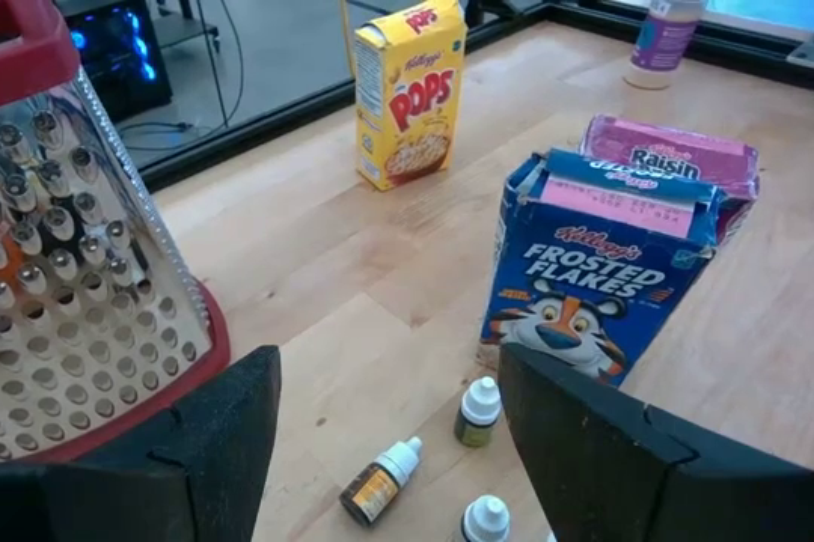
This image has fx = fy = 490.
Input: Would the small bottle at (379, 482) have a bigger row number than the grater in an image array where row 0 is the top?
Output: Yes.
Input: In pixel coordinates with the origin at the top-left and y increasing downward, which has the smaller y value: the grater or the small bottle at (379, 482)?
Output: The grater.
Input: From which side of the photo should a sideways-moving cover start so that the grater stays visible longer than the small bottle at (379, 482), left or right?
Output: Right.
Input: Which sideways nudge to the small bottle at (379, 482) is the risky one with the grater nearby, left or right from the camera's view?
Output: Left.
